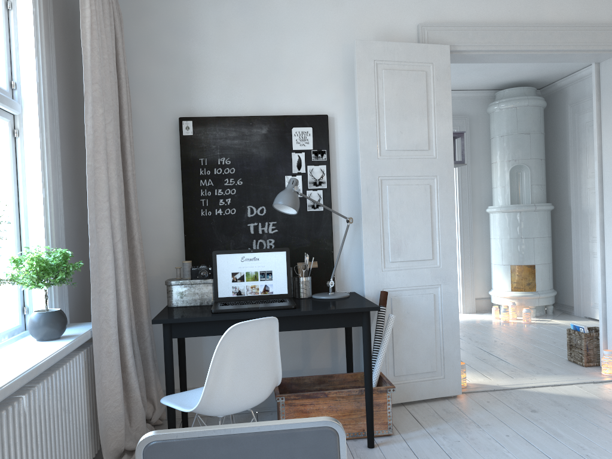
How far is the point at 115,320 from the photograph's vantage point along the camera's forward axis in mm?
2606

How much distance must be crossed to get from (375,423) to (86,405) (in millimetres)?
1506

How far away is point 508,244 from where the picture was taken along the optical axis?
6303 mm

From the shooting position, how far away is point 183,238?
3399 millimetres

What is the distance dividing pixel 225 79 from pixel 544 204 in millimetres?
4393

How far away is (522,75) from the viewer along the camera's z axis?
19.9 feet

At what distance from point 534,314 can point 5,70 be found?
5.83 m

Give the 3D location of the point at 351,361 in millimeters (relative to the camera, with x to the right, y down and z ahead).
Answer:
(286, 764, 3319)

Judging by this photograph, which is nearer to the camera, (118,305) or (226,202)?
(118,305)

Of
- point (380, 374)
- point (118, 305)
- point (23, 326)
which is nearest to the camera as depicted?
point (23, 326)

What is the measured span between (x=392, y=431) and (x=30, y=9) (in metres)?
2.84

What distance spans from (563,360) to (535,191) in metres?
2.51

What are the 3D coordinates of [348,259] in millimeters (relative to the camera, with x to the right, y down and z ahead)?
(284, 136, 3523)

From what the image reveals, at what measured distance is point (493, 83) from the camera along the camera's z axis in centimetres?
639

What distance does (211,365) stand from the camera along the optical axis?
211cm

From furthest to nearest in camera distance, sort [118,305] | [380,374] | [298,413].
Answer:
[380,374] → [298,413] → [118,305]

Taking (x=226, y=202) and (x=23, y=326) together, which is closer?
(x=23, y=326)

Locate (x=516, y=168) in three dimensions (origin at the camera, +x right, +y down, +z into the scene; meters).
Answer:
(2.53, -0.84, 6.36)

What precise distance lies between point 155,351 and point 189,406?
1.04 meters

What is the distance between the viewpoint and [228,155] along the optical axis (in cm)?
337

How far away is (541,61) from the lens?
12.6 ft

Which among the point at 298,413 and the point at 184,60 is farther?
the point at 184,60

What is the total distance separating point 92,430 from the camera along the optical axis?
2.58 m
